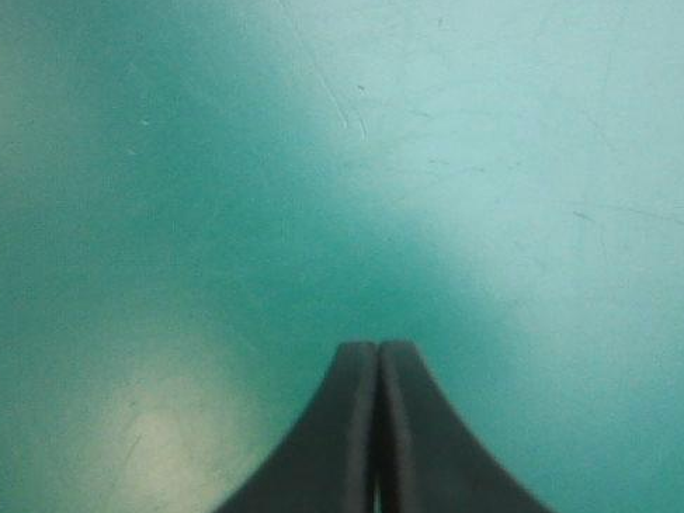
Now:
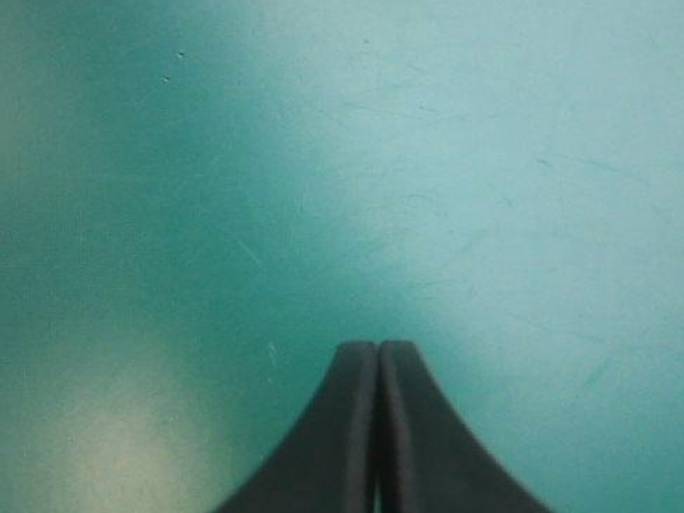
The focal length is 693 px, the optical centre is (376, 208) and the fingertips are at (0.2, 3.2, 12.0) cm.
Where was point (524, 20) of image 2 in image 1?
[547, 44]
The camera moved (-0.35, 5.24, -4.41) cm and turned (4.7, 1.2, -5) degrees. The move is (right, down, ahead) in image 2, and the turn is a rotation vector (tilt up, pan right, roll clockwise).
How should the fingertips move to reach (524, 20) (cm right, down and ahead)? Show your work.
Same point in image 1: (547, 44)
Lens distortion: small
Without the rotation = (547, 44) rotated by (-4.7, -1.2, 5) degrees = (540, 118)
Shift in y = 118 - 20 = 98 px
Pixels from centre = 118 - 208 = -90 px
Depth = (focal length * move down - pixels from centre * move ahead) / shift = (693 * 5.24 - (-90) * (-4.41)) / 98 = (3631.32 - 396.9) / 98 = 3234.42 / 98 = 33.0 cm
Right of the camera = (x - centre x) * depth / focal length = (524 - 376) * 33.0 / 693 = 7.0 cm
Down from the camera = (y - centre y) * depth / focal length = (20 - 208) * 33.0 / 693 = -9.0 cm
Offset = (right, down, depth) - fingertips = (7.0, -9.0, 33.0) - (0.2, 3.2, 12.0) = (6.8, -12.2, 21.0) cm
If I closed now, would that point be between the fingertips? no
